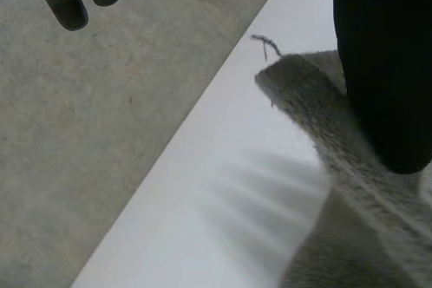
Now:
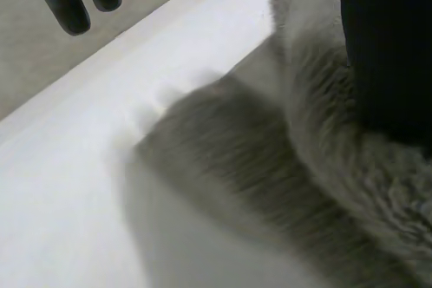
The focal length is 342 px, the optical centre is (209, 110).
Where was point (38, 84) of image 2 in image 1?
[107, 221]
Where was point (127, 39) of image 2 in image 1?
[175, 156]
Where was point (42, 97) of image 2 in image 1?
[117, 235]
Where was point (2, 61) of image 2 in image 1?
[71, 212]
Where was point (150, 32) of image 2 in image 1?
[196, 146]
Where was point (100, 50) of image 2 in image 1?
[152, 171]
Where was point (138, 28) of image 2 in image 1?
[180, 140]
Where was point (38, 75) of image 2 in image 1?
[105, 212]
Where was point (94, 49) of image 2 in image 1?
[146, 170]
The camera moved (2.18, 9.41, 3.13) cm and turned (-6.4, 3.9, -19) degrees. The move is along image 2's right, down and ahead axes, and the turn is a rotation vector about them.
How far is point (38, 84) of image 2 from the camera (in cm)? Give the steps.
Same point in image 1: (107, 221)
Lens distortion: small
Without the rotation = (107, 221) rotated by (6.4, -3.9, 19) degrees = (60, 140)
Parallax in y = 140 - 84 = 56 px
Pixels from centre = 140 - 110 = 30 px
Depth = (focal length * move down - pixels from centre * move ahead) / parallax = (342 * 9.41 - 30 * 3.13) / 56 = (3218.22 - 93.9) / 56 = 3124.32 / 56 = 55.8 cm
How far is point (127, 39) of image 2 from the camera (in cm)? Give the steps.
Same point in image 1: (175, 156)
Lens distortion: small
Without the rotation = (175, 156) rotated by (6.4, -3.9, 19) degrees = (145, 101)
Parallax in y = 101 - 39 = 62 px
Pixels from centre = 101 - 110 = -9 px
Depth = (focal length * move down - pixels from centre * move ahead) / parallax = (342 * 9.41 - (-9) * 3.13) / 62 = (3218.22 - (-28.17)) / 62 = 3246.39 / 62 = 52.4 cm
